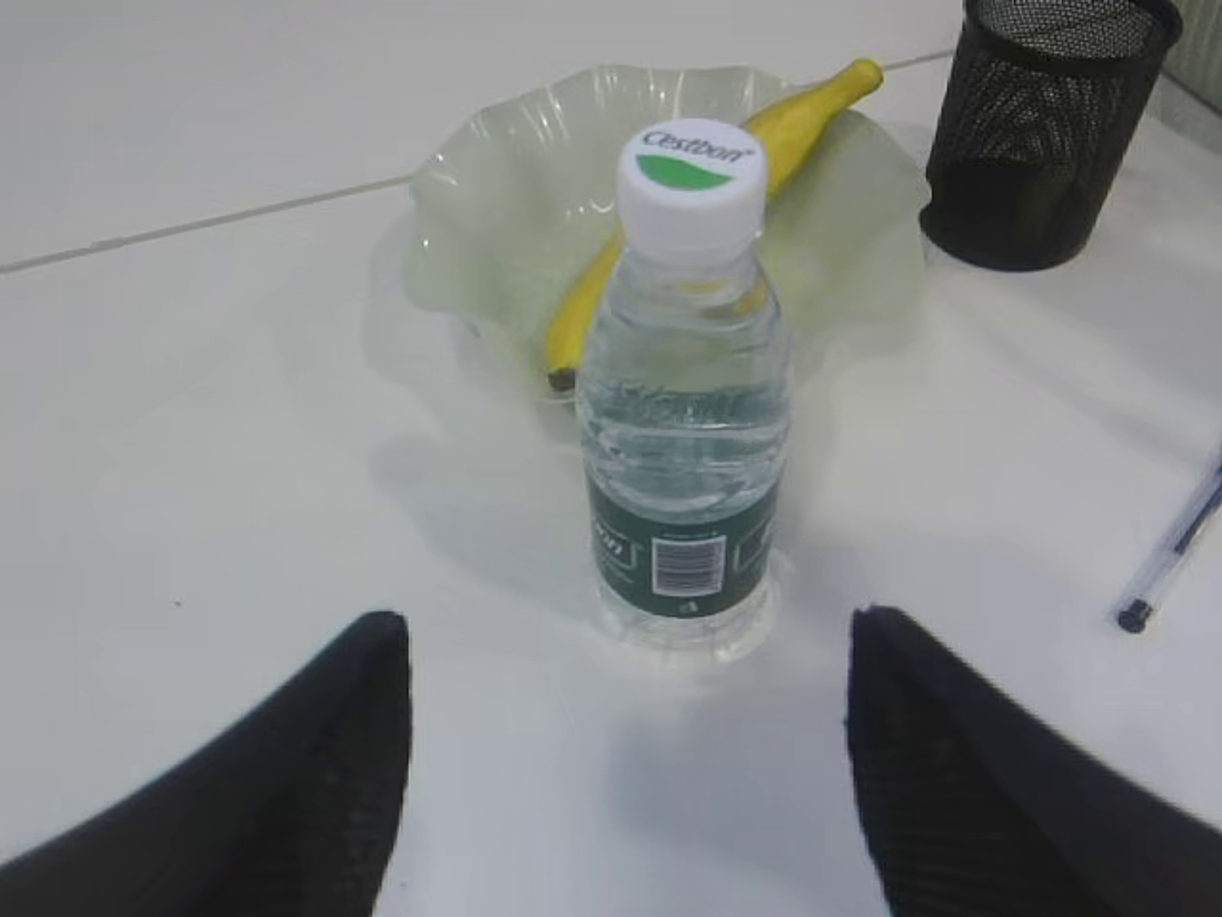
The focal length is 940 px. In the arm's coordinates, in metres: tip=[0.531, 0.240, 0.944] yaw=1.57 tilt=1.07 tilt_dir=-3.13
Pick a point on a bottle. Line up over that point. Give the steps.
Bottle: at (688, 421)
Going straight down, the gripper lands: below the picture
Error right in the picture ~ 0.015 m
Error up in the picture ~ 0.098 m
Picture right, in the arm's axes = (cos(yaw), sin(yaw)) = (cos(1.57), sin(1.57)) = (0.001, 1.000)
Picture up, in the arm's axes = (-sin(yaw), cos(yaw)) = (-1.000, 0.001)
Move = error right * picture right + error up * picture up = 0.015 * (0.001, 1.000) + 0.098 * (-1.000, 0.001) = (-0.098, 0.015) m
Target = tip + move = (0.531, 0.240) + (-0.098, 0.015) = (0.433, 0.255) m
Distance to move = sqrt((-0.098)**2 + 0.015**2) = 0.099 m
Already lined up (within 0.02 m)? 0.099 >= 0.02, so no
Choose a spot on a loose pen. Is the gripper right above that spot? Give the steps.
Loose pen: at (1173, 564)
Going straight down, the gripper lands: below the picture
Error right in the picture ~ 0.190 m
Error up in the picture ~ 0.124 m
Picture right, in the arm's axes = (cos(yaw), sin(yaw)) = (cos(1.57), sin(1.57)) = (0.001, 1.000)
Picture up, in the arm's axes = (-sin(yaw), cos(yaw)) = (-1.000, 0.001)
Move = error right * picture right + error up * picture up = 0.190 * (0.001, 1.000) + 0.124 * (-1.000, 0.001) = (-0.124, 0.190) m
Target = tip + move = (0.531, 0.240) + (-0.124, 0.190) = (0.407, 0.430) m
Distance to move = sqrt((-0.124)**2 + 0.190**2) = 0.227 m
Lined up (within 0.02 m)? 0.227 >= 0.02, so no
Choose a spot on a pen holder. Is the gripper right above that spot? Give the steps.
Pen holder: at (1041, 134)
Going straight down, the gripper lands: below the picture
Error right in the picture ~ 0.168 m
Error up in the picture ~ 0.285 m
Picture right, in the arm's axes = (cos(yaw), sin(yaw)) = (cos(1.57), sin(1.57)) = (0.001, 1.000)
Picture up, in the arm's axes = (-sin(yaw), cos(yaw)) = (-1.000, 0.001)
Move = error right * picture right + error up * picture up = 0.168 * (0.001, 1.000) + 0.285 * (-1.000, 0.001) = (-0.285, 0.168) m
Target = tip + move = (0.531, 0.240) + (-0.285, 0.168) = (0.246, 0.408) m
Distance to move = sqrt((-0.285)**2 + 0.168**2) = 0.331 m
Lined up (within 0.02 m)? 0.331 >= 0.02, so no
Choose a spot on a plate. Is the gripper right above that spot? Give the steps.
Plate: at (499, 191)
Going straight down, the gripper lands: below the picture
Error right in the picture ~ -0.058 m
Error up in the picture ~ 0.304 m
Picture right, in the arm's axes = (cos(yaw), sin(yaw)) = (cos(1.57), sin(1.57)) = (0.001, 1.000)
Picture up, in the arm's axes = (-sin(yaw), cos(yaw)) = (-1.000, 0.001)
Move = error right * picture right + error up * picture up = -0.058 * (0.001, 1.000) + 0.304 * (-1.000, 0.001) = (-0.304, -0.058) m
Target = tip + move = (0.531, 0.240) + (-0.304, -0.058) = (0.227, 0.182) m
Distance to move = sqrt((-0.304)**2 + (-0.058)**2) = 0.309 m
Lined up (within 0.02 m)? 0.309 >= 0.02, so no
